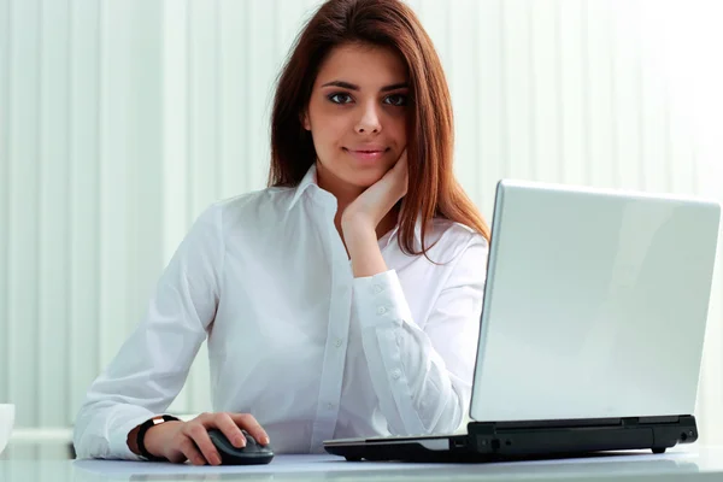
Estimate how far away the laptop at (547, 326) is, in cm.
147.6
